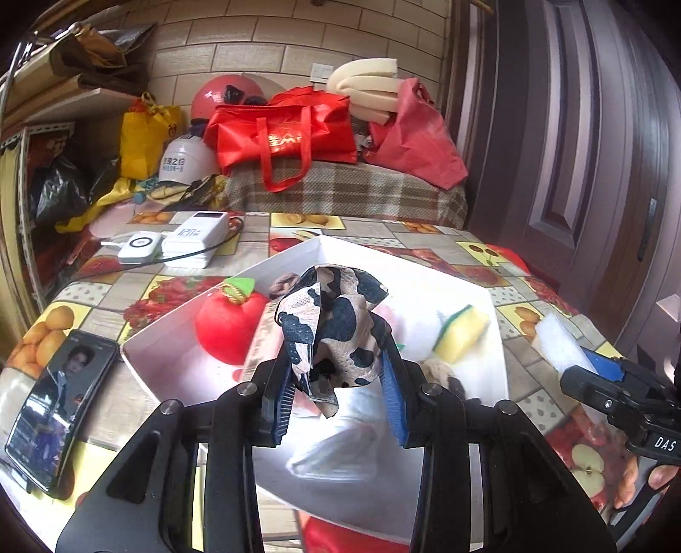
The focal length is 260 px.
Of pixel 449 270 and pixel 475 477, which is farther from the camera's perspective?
pixel 449 270

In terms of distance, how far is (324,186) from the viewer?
0.68 m

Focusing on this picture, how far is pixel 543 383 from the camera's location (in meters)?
0.21

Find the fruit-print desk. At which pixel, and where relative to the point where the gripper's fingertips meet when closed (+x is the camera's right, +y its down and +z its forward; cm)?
[128, 294], offset (-24.7, -1.6, 10.8)

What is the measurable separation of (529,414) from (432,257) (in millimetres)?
352

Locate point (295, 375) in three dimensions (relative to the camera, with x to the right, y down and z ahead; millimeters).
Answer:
(-16, 38, 96)

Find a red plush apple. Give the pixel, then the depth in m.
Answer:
[230,328], 0.170 m

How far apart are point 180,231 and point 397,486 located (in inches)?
15.32

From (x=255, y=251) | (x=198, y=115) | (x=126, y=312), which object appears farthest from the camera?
(x=198, y=115)

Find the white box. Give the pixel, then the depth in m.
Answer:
[496, 336], 0.217 m

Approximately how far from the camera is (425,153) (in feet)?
2.17

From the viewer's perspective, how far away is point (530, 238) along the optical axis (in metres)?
0.72

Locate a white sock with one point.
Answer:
(336,455)

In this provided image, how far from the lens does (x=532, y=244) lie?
713 millimetres

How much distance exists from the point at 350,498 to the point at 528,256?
920 millimetres

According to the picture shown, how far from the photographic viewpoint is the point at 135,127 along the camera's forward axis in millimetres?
495

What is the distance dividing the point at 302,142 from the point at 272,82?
1.157ft

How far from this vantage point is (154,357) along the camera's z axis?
152mm

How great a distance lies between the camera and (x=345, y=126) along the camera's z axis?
642 millimetres

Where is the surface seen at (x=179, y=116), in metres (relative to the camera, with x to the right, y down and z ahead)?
(-0.546, -0.561, 0.660)

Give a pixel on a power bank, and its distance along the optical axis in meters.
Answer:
(196, 238), 0.312 meters

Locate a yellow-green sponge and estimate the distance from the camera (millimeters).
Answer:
[462, 334], 217 millimeters

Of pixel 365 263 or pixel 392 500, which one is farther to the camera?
pixel 365 263
